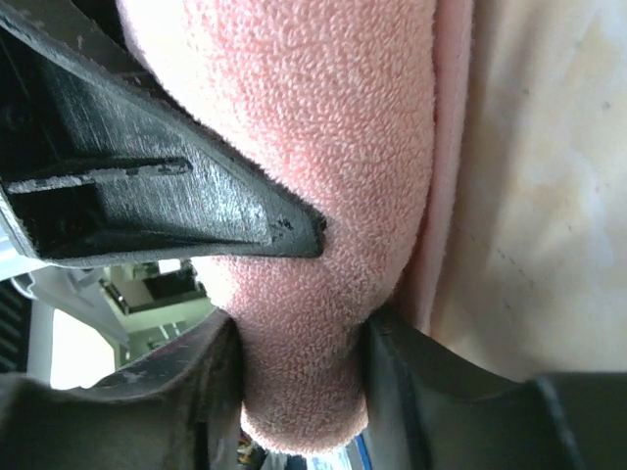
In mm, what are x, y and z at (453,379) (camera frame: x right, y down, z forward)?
(24, 25, 72)

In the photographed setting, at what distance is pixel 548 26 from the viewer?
72 mm

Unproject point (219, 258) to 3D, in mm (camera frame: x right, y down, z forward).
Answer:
(-23, 6, 105)

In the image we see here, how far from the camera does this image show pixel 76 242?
0.383ft

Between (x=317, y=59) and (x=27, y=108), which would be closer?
(x=317, y=59)

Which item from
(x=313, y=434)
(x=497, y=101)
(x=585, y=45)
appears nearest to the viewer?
(x=585, y=45)

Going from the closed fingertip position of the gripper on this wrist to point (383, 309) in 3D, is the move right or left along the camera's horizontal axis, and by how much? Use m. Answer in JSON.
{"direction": "right", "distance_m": 0.020}

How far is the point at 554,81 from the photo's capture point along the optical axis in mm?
73

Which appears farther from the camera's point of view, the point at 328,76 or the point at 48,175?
the point at 48,175

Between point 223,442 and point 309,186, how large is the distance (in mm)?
59

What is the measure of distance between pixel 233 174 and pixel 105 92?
1.35 inches

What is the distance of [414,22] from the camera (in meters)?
0.079

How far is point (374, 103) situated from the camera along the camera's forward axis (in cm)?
8.2

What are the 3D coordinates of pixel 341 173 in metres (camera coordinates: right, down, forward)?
(0.006, -0.013, 0.087)

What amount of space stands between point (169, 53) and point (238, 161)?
0.023m

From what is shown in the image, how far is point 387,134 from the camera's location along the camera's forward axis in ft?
0.281

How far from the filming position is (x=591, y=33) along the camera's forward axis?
0.211 ft

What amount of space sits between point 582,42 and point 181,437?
87 millimetres

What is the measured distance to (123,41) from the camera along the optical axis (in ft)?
0.314

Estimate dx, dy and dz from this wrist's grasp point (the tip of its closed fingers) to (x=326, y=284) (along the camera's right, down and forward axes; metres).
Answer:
(0.004, -0.010, -0.048)

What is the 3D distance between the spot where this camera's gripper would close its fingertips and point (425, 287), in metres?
0.045

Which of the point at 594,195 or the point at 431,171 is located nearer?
the point at 594,195

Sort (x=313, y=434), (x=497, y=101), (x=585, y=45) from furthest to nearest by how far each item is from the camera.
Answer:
(x=313, y=434) → (x=497, y=101) → (x=585, y=45)

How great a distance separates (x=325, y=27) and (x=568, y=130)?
46 millimetres

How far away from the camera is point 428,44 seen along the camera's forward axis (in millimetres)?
84

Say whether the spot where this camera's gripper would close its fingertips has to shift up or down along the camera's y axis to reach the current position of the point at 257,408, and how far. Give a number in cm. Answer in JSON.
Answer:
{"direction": "down", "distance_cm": 2.9}

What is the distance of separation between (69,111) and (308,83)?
0.194 ft
